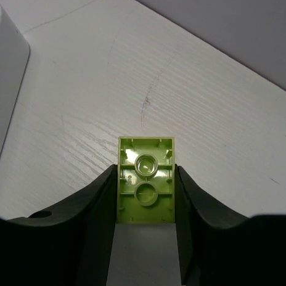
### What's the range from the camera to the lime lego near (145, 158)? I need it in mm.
It's roughly 148 millimetres from the lens.

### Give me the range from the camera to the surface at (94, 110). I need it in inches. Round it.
About 7 inches.

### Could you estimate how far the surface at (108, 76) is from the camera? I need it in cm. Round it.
That's 17 centimetres.

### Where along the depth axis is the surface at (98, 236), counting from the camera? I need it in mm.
Close to 92 millimetres.

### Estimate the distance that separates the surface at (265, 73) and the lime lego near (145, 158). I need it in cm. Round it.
I get 11 centimetres.

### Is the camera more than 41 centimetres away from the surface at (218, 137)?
no

